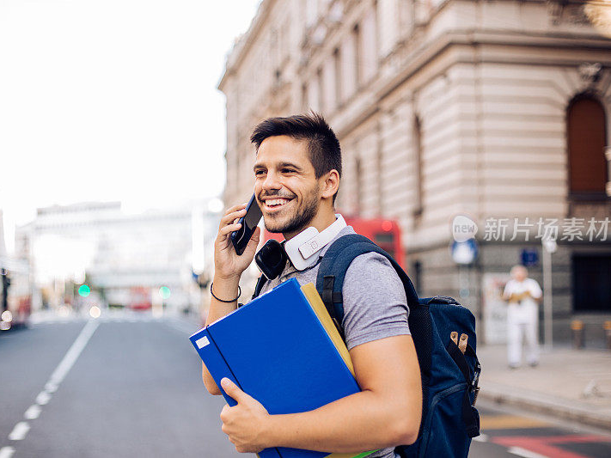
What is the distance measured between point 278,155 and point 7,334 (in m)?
33.5

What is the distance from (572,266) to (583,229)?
3.31ft

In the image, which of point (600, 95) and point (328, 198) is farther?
point (600, 95)

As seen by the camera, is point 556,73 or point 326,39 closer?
point 556,73

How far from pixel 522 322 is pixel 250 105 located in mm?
37490

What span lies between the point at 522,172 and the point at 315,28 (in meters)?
15.8

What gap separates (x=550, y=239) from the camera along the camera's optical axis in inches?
706

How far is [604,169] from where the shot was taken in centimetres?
1869

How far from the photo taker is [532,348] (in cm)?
1333

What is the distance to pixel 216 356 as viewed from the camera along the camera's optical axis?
6.16 feet

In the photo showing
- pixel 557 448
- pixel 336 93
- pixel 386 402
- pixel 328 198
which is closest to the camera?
pixel 386 402

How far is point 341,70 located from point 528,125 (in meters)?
11.6

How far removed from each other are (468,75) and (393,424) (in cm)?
1782

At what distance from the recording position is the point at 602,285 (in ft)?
62.4

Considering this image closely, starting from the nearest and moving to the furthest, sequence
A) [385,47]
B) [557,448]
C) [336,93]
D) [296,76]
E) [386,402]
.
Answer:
[386,402], [557,448], [385,47], [336,93], [296,76]

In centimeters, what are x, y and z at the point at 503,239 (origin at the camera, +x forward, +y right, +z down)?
(1840, 497, 26)

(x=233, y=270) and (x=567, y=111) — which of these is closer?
(x=233, y=270)

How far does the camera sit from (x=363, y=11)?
2560 cm

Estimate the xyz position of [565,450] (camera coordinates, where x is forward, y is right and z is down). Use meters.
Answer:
(7.01, 2.49, 2.12)

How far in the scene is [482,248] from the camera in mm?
18399

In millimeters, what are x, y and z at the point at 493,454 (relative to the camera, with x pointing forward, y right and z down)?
(6867, 1767, 2123)

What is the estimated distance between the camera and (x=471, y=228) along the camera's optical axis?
16.3 meters

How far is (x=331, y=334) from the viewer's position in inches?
68.9
